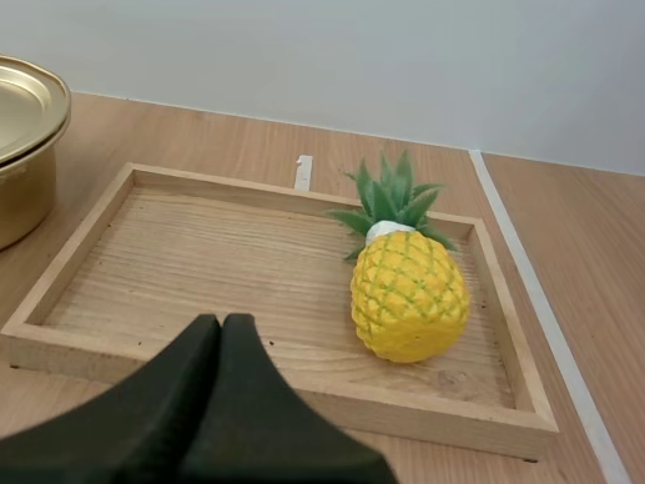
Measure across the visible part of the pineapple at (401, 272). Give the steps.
Actual size ≈ 10.0 cm
Edges: (377, 181), (424, 358)
Size in pixels = √((424 - 377)² + (358 - 181)²) = 183 px
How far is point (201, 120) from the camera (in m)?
0.467
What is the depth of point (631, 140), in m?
0.454
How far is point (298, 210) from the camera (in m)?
0.347
